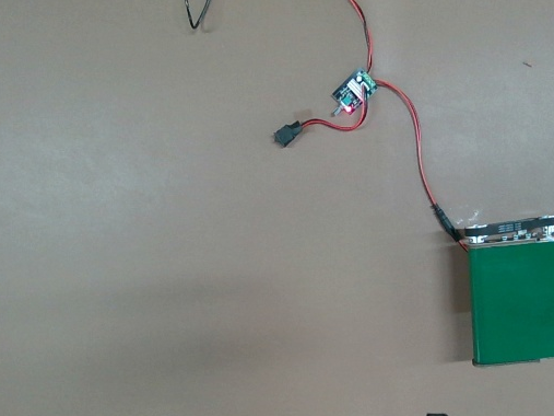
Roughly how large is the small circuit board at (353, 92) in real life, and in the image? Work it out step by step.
Physical size: about 6.4 cm
Endpoints: (333, 112), (370, 76)
Apparent size = sqrt((370 - 333)^2 + (112 - 76)^2) = 52 px
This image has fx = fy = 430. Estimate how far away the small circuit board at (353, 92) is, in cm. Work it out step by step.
Distance from the camera = focal length * physical size / apparent size = 430 * 6.4 / 52 = 52.9 cm
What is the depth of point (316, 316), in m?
0.602
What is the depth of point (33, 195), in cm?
58.1
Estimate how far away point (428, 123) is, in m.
0.555
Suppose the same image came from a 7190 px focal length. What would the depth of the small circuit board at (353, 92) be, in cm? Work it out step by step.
Distance from the camera = focal length * physical size / apparent size = 7190 * 6.4 / 52 = 884.9 cm
